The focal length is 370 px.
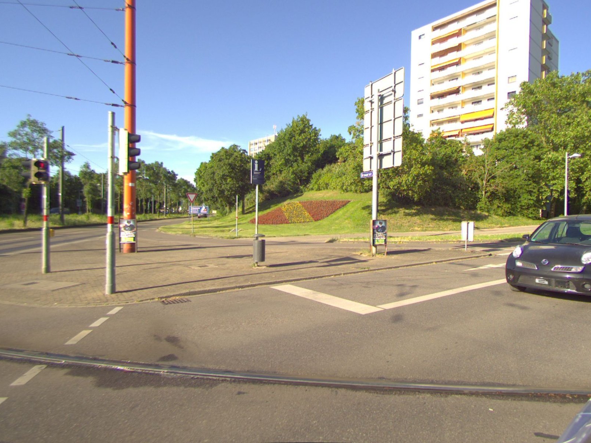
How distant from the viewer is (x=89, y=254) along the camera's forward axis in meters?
13.5

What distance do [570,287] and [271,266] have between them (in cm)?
683

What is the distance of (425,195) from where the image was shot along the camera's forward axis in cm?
3683

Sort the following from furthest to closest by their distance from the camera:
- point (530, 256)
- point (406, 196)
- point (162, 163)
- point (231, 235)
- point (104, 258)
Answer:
point (162, 163) > point (406, 196) > point (231, 235) > point (104, 258) > point (530, 256)

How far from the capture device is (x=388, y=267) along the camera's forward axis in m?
10.4

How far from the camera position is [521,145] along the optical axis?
43.5 meters

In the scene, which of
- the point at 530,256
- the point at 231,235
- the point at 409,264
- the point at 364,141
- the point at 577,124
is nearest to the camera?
the point at 530,256

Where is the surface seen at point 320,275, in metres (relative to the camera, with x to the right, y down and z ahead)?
(0.63, 1.29, 9.15)

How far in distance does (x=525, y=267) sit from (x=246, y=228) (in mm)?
26516

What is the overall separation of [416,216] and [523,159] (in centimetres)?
2039

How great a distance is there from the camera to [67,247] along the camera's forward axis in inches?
632

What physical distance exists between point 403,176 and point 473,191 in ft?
43.3

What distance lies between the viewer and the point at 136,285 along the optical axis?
816 centimetres

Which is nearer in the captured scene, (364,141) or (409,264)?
(409,264)

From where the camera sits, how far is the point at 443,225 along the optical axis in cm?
3176

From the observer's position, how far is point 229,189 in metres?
42.1

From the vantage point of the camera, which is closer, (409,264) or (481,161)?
(409,264)

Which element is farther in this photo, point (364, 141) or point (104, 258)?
point (364, 141)

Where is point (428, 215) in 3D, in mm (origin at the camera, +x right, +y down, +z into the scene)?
(12515, -503, 34016)

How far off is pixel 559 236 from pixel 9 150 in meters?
32.5

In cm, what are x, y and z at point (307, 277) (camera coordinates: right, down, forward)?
(29, 130, 890)

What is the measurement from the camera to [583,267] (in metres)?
6.08

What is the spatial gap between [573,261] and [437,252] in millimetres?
7346
